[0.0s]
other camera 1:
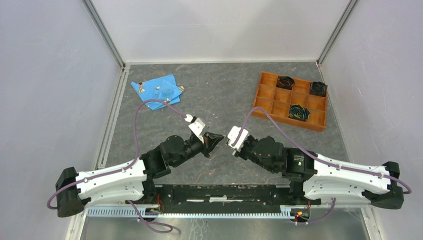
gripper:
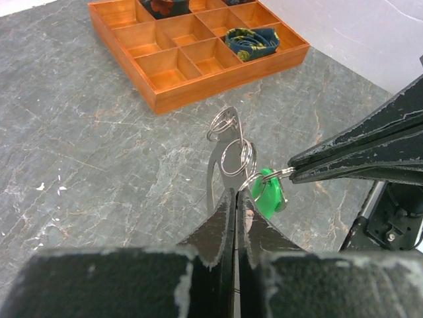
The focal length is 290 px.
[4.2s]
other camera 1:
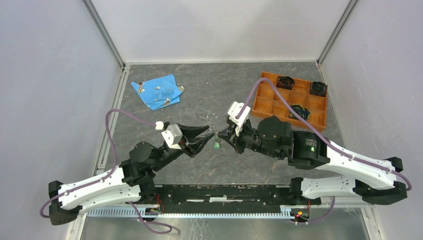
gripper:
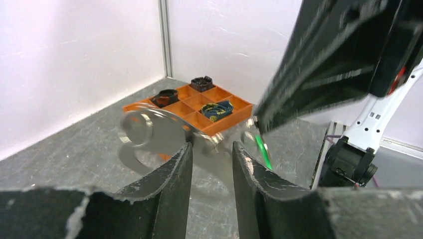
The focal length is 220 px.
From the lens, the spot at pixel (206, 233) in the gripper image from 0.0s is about 8.9 centimeters away.
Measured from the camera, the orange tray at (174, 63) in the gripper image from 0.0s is 52.5 centimeters away.
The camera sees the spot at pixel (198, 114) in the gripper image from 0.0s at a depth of 48.3 centimeters.
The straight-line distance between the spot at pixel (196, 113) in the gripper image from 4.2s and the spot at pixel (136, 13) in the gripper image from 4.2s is 44.7 centimeters.
